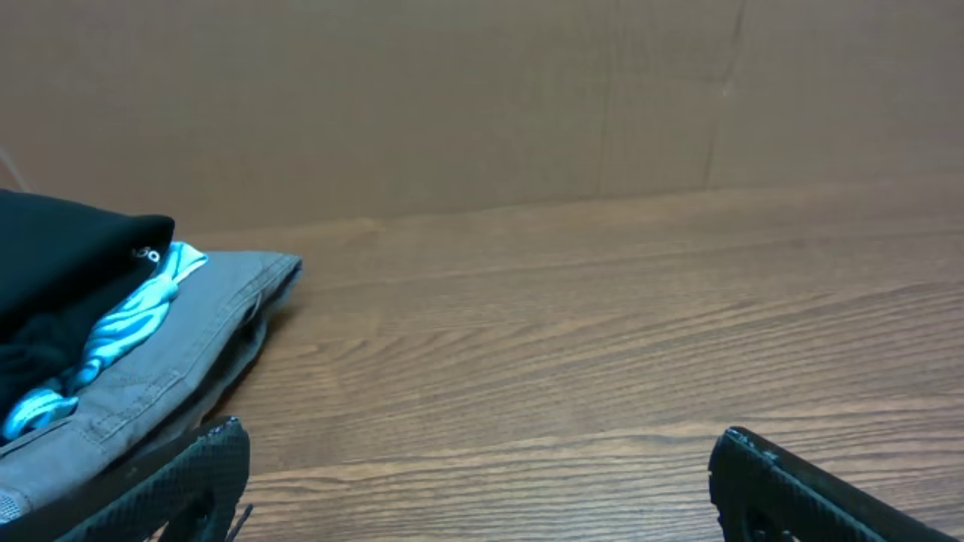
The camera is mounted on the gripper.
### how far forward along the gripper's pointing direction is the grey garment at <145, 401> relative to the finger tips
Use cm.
13.2

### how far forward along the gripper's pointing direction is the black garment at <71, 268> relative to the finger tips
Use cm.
18.8

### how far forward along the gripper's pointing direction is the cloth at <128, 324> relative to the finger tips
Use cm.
19.5

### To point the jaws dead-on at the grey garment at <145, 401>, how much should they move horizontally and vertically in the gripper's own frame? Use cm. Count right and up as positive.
-18.2, -10.5

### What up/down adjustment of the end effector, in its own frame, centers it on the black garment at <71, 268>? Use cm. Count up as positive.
-5.2

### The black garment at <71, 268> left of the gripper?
yes

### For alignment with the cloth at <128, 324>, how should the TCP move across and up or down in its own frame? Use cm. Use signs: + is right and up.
-22.9, -9.6

